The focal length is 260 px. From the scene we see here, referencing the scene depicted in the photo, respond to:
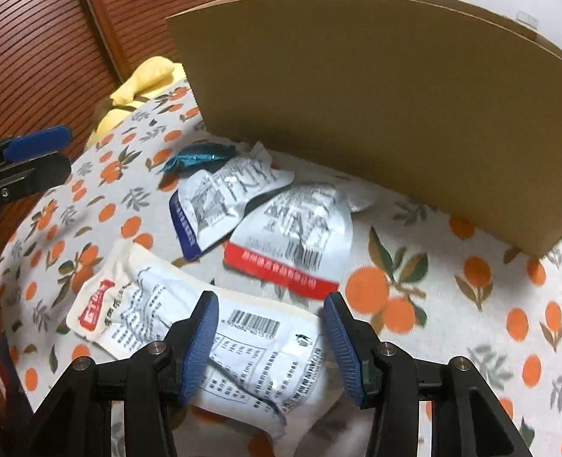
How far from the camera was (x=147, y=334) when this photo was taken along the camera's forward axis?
0.12 meters

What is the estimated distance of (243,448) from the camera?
0.297 ft

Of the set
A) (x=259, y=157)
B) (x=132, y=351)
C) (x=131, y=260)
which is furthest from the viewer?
(x=259, y=157)

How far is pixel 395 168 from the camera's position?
0.495 feet

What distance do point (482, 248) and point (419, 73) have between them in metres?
0.11

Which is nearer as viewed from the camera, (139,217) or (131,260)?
(131,260)

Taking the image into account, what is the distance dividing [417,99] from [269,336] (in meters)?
0.14

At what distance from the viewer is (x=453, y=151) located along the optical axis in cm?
11.5

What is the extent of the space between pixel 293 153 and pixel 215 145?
6.4 cm

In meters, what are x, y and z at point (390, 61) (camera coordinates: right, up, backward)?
(0.052, 0.078, -0.098)

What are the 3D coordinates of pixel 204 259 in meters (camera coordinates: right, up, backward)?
(-0.047, -0.019, -0.156)

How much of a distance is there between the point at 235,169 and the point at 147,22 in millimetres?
812

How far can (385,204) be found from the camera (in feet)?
0.53

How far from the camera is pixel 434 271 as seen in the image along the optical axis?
13.0cm

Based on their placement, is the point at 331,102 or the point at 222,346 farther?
the point at 331,102

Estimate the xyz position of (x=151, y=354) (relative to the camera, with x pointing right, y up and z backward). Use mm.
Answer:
(-41, -41, -70)

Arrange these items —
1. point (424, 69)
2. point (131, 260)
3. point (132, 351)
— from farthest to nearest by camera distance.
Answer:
point (131, 260), point (132, 351), point (424, 69)

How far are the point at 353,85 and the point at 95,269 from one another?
0.696 ft

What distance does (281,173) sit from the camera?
0.548 ft

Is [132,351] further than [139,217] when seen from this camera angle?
No

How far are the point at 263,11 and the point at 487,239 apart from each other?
191mm

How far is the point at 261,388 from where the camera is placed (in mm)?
97

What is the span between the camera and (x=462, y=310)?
114mm
